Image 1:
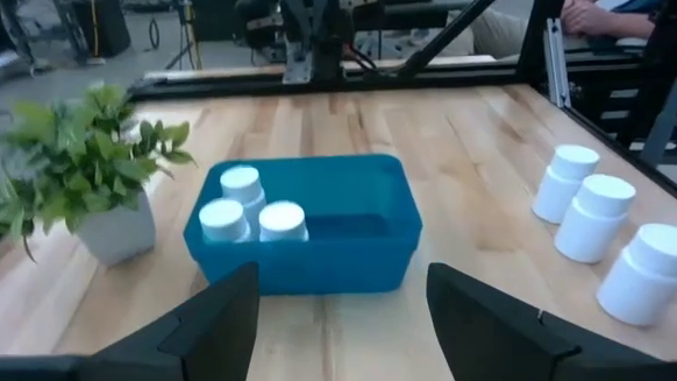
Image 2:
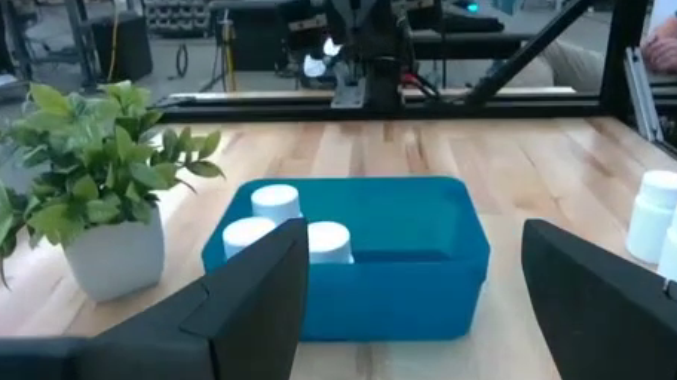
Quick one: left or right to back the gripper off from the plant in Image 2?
Right.
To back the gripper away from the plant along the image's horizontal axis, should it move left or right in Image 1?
Right.
